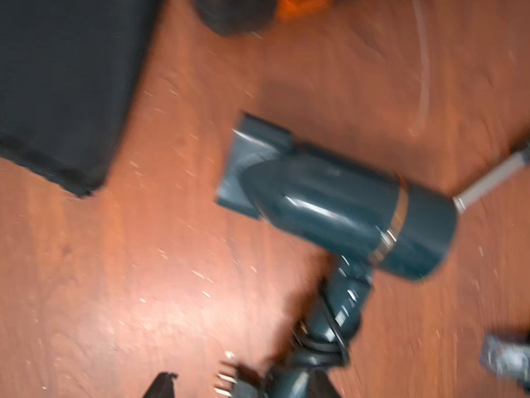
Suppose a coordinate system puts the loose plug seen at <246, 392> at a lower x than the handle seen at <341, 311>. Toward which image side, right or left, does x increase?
right
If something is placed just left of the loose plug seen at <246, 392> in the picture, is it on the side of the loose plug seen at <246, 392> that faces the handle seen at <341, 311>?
no
